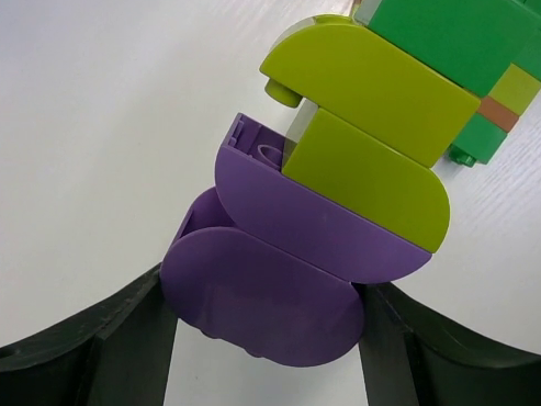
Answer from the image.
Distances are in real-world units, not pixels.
As the crow flies, the spot at pixel 220,235 to the spot at pixel 453,372 is 7.0 cm.
In camera coordinates, the spot at pixel 56,9 has a depth of 25.5 cm.
Along the camera's viewing axis, the spot at pixel 21,317 is 29.3 cm out.
